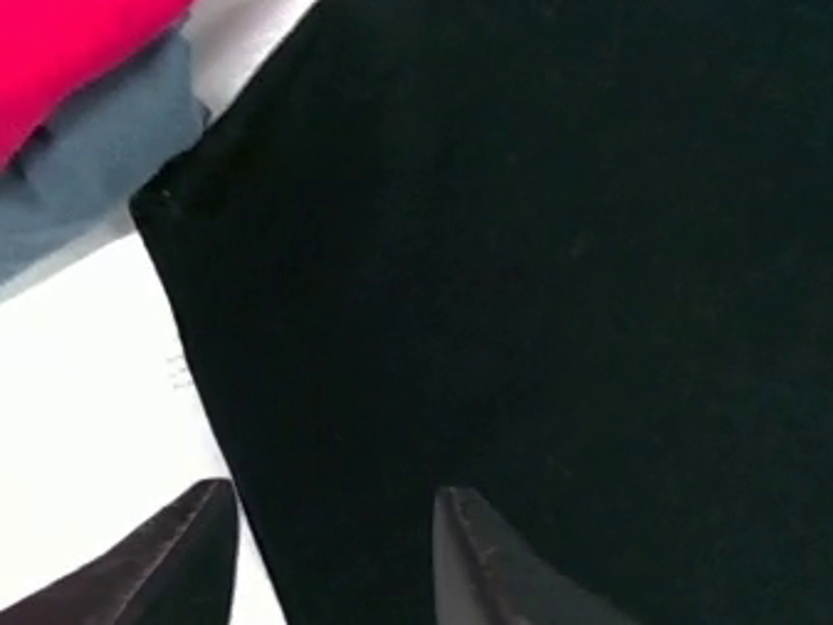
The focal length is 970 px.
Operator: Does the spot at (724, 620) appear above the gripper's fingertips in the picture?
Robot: No.
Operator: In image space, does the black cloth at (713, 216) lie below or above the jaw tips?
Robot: Above.
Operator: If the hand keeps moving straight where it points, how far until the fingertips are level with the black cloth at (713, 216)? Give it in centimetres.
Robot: 8.3 cm.
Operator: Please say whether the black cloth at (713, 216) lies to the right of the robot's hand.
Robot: Yes.
